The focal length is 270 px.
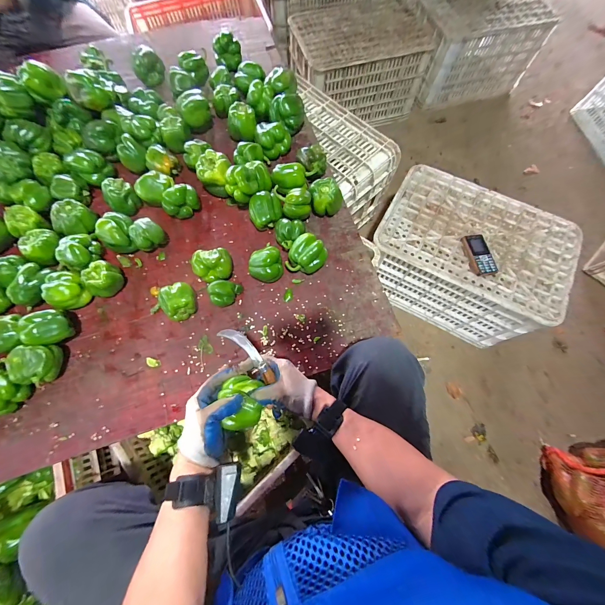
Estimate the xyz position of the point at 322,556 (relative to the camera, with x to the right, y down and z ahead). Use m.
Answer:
(0.021, 0.260, 0.273)

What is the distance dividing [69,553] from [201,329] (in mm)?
370

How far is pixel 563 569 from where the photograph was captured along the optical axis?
0.200 meters

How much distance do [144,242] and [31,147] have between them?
39.0cm

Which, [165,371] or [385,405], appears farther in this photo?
[165,371]

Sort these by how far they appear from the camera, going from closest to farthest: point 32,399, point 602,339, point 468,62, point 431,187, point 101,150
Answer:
1. point 32,399
2. point 101,150
3. point 431,187
4. point 602,339
5. point 468,62

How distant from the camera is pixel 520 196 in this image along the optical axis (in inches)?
45.79

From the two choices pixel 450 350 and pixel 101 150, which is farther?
pixel 450 350

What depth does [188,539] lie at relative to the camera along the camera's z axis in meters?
0.337

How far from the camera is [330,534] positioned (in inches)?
11.37

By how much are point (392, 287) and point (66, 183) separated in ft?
2.977

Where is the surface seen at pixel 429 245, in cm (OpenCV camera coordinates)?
(35.1, -15.8, 73.6)

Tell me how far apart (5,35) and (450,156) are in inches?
67.07

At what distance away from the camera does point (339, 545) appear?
0.908 feet

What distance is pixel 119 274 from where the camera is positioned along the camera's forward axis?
1.935ft

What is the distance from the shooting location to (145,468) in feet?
1.838

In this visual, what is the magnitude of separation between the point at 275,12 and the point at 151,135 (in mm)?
954

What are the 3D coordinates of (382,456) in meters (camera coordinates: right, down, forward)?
(0.114, 0.220, 0.381)

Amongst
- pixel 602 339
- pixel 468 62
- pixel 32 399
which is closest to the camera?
pixel 32 399

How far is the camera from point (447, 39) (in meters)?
1.059

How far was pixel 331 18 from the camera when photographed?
1021mm

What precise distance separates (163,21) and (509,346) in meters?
1.751
